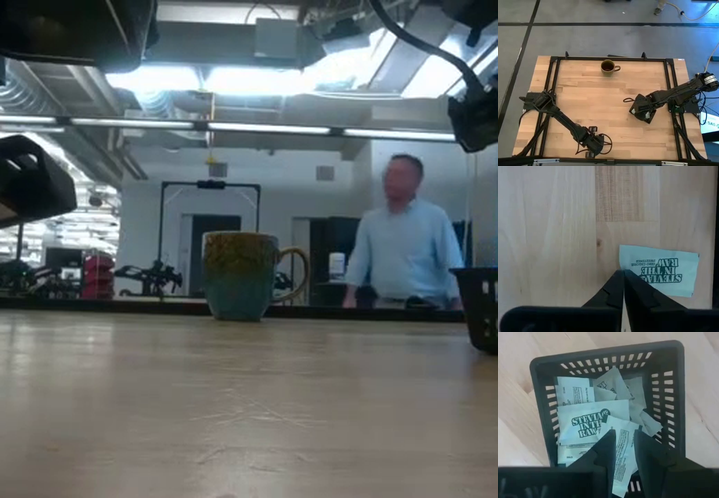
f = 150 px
Report the depth value at the pale green Stevia sachet located at (661,268). (Unit: cm)
=> 10.6cm
What's the depth of pixel (566,185) in this frame, in cm?
=> 9.2cm
What is the true 3D distance from pixel (624,272) to the pale green Stevia sachet located at (661,268), in cm?
=> 2.8cm
